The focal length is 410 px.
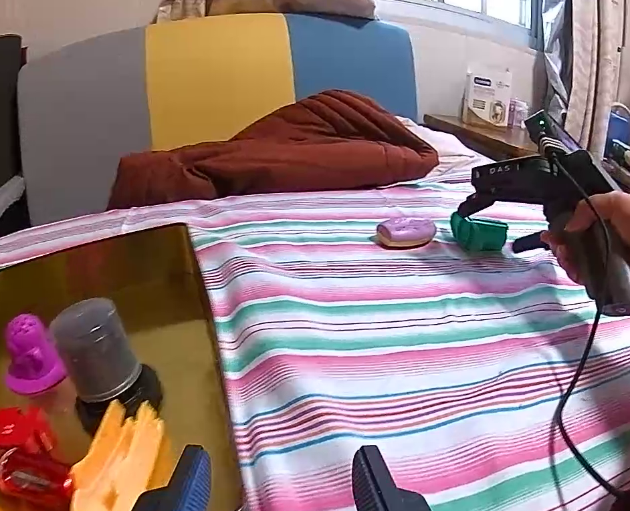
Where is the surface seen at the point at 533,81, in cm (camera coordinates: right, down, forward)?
(95.9, -81.9, 153.2)

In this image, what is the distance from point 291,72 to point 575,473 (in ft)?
3.49

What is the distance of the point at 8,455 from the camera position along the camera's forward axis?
5.83 inches

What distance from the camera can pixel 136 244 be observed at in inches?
12.89

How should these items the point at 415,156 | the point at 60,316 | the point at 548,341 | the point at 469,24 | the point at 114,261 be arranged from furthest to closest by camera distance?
the point at 469,24, the point at 415,156, the point at 114,261, the point at 548,341, the point at 60,316

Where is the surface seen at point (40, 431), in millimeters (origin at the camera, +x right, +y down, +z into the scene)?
(-156, 93, 179)

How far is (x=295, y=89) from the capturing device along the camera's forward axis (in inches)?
40.82

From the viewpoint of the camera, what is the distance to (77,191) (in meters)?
0.95

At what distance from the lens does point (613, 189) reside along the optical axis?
0.28 m

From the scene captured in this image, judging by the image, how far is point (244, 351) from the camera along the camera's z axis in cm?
27.1

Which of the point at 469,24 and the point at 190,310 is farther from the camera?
the point at 469,24

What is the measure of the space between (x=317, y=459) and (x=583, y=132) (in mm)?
1865

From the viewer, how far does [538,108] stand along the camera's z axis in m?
1.59

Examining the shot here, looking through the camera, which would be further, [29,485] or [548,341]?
[548,341]

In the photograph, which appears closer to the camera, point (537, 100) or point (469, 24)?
point (469, 24)

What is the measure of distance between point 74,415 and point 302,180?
0.43 metres

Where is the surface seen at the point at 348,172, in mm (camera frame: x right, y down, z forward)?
(49, -120, 582)

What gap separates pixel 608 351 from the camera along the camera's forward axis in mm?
287

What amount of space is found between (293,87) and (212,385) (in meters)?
0.96

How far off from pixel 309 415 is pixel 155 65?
1.01m

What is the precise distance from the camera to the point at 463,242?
45.1 centimetres

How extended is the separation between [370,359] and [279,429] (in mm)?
83

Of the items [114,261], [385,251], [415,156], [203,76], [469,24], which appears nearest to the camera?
[114,261]
